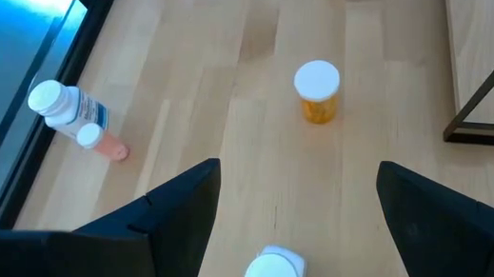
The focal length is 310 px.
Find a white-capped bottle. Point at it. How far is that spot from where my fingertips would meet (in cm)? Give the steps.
Where the fingertips would meet: at (300, 175), depth: about 11.0 cm
White-capped bottle: at (274, 269), depth: about 22.4 cm
Forward = object depth - fingertip depth = 22.4 - 11.0 = 11.4 cm
Right of the fingertips: about -0.8 cm
Down from the fingertips: about 8.9 cm
Distance = sqrt(forward^2 + right^2 + down^2) = sqrt(11.4^2 + (-0.8)^2 + 8.9^2) = 14.5 cm
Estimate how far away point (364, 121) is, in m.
0.350
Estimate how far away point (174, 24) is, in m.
0.469
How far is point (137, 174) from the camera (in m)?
0.370
